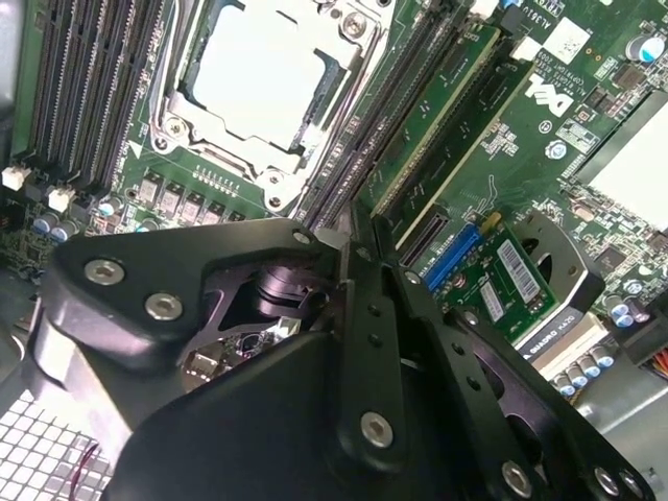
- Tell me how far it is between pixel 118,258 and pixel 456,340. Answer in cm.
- Around 7.7 cm, point to point.
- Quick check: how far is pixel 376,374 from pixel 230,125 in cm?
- 13.0 cm or so.
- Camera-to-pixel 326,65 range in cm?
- 15.7 cm from the camera.
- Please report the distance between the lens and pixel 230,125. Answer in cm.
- Maybe 17.1 cm.
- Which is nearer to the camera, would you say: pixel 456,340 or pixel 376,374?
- It looks like pixel 376,374 is nearer.
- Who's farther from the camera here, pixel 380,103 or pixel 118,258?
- That's pixel 380,103.
